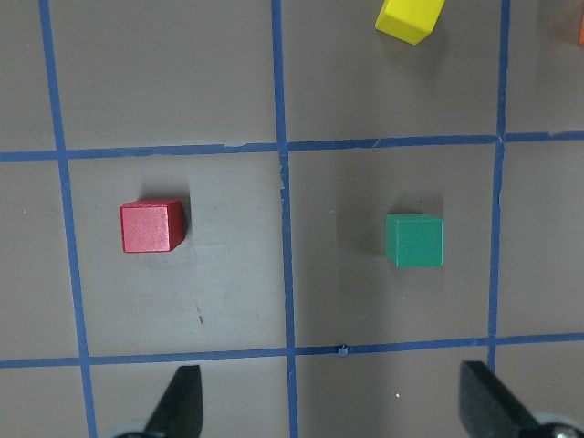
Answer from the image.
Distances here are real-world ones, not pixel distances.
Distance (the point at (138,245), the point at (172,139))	122 millimeters
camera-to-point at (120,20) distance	442 millimeters
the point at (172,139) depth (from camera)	462 millimeters
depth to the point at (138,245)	426 millimeters
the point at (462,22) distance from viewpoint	451 millimeters
